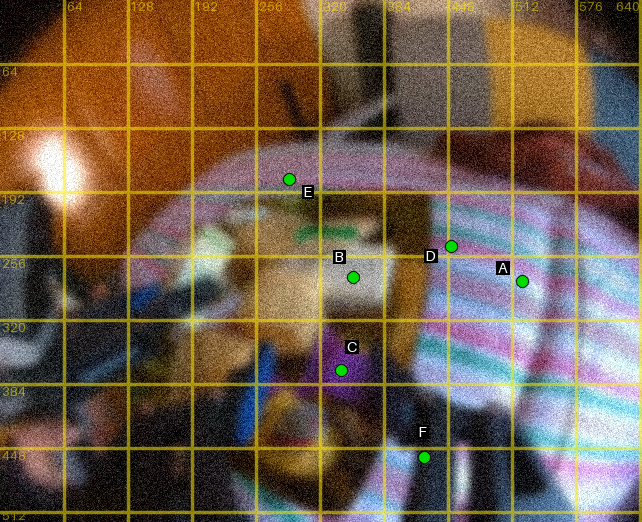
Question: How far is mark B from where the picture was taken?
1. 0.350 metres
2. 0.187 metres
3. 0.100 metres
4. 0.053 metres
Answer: 2. 0.187 metres

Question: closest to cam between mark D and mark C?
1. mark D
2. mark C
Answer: 2. mark C

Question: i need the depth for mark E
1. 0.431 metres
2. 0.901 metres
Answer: 1. 0.431 metres

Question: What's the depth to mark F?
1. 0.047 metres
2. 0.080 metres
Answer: 1. 0.047 metres

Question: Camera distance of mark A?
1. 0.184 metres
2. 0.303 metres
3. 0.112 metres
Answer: 1. 0.184 metres

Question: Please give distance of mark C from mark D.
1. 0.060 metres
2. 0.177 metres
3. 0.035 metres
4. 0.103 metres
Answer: 2. 0.177 metres

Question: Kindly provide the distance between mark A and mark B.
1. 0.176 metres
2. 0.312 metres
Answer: 1. 0.176 metres

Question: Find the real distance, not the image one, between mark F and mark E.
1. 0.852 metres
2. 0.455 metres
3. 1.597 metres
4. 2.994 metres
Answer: 2. 0.455 metres

